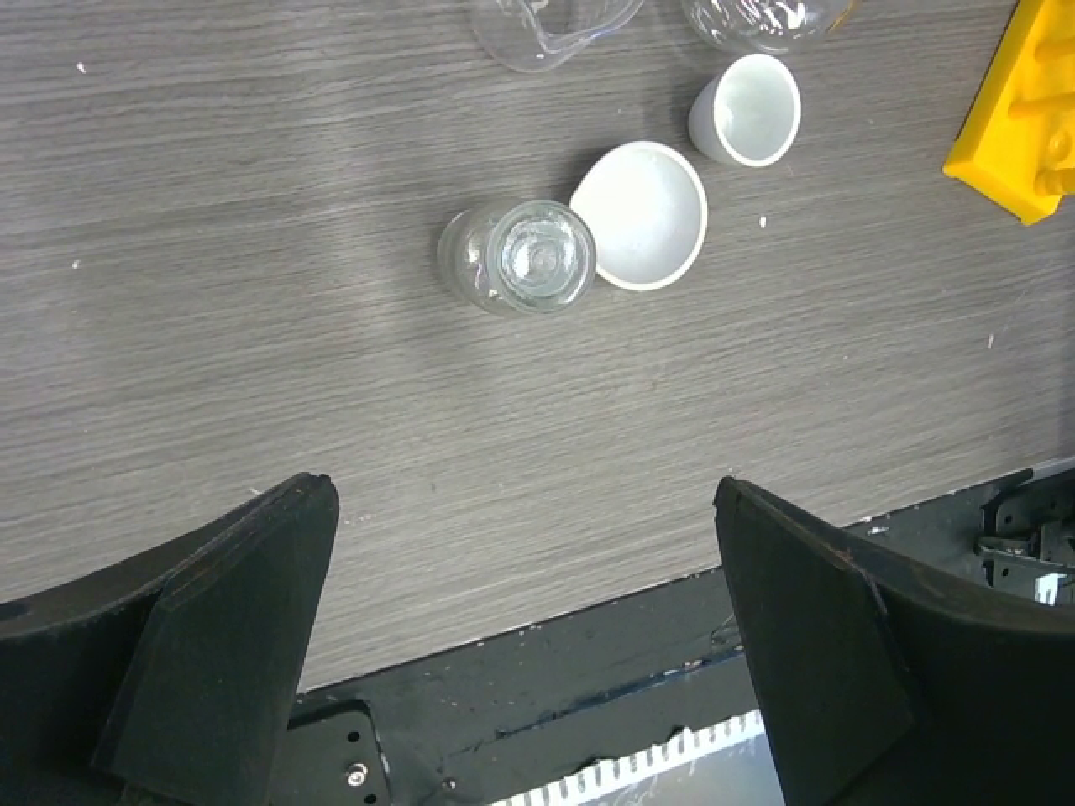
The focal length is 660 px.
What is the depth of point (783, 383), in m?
0.37
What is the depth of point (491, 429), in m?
0.32
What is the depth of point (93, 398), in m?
0.27
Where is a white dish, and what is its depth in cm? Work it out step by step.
Location: (640, 200)
Edges: (616, 148), (672, 283)
Size in the image = sqrt((672 - 616)**2 + (283 - 148)**2) = 146 px
Actual size ~ 6.5 cm
Distance = focal length * actual size / size in the image = 660 * 6.5 / 146 = 29.4 cm
